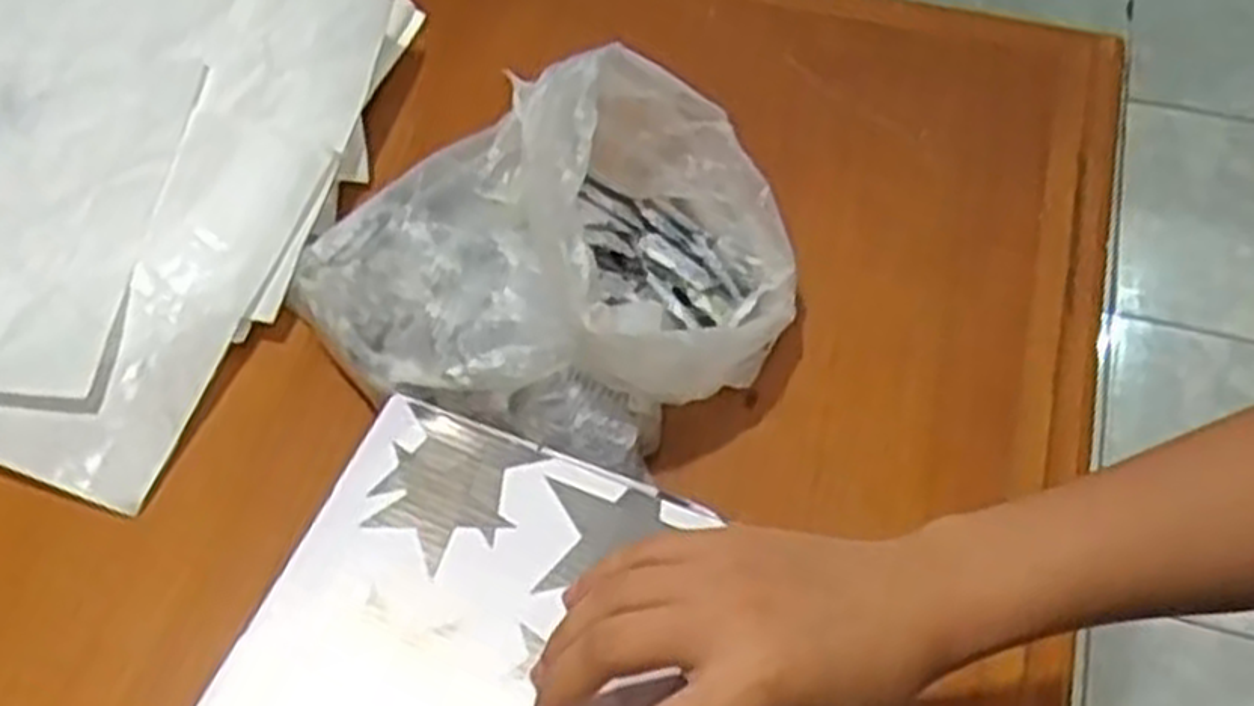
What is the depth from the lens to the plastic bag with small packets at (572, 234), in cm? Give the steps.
Edge pixels: (367, 394), (713, 102)
Physical span across the view ≈ 21.2 cm
Span in pixels = √((713 − 367)² + (394 − 102)²) = 453 px
Focal length ≈ 1200 px
Depth = focal length × physical span ÷ span in pixels = 1200 × 21.2 ÷ 453 = 56.2 cm
